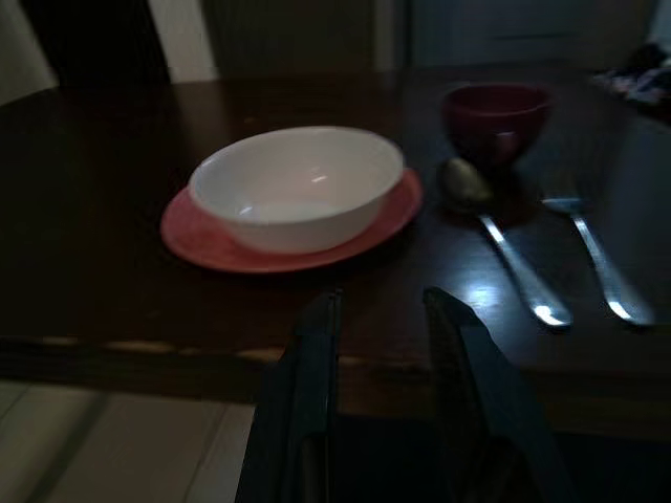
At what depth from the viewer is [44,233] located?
36.8 centimetres

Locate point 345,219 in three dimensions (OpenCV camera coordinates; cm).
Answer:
(0.7, -1.7, 26.6)

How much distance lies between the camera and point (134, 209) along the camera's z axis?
39.2 centimetres

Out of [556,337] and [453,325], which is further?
[556,337]

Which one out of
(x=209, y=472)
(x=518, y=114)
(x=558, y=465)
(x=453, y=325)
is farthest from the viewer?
(x=209, y=472)

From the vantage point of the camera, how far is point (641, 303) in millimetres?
235

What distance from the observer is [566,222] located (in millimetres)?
310

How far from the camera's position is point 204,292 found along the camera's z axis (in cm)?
27.5

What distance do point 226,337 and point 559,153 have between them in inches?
13.84

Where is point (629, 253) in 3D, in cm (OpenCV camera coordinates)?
(19.0, 0.4, 27.4)

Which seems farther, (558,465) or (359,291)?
(359,291)

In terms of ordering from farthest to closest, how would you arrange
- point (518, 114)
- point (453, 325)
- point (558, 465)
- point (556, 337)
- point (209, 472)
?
point (209, 472) > point (518, 114) > point (556, 337) > point (453, 325) > point (558, 465)

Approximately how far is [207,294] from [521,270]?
0.20 meters

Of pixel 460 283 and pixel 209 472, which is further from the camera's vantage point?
pixel 209 472

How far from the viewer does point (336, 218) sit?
261 mm

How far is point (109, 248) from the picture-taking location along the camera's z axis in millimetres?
334

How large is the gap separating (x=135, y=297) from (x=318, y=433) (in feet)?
0.81

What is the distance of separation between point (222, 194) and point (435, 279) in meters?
0.17

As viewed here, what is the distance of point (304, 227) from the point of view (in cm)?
25.8

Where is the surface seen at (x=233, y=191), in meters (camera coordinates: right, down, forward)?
(-0.078, -0.042, 0.330)

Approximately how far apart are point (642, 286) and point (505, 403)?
23.4 centimetres

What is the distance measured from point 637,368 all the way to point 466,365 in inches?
7.01

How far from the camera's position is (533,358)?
0.21 metres
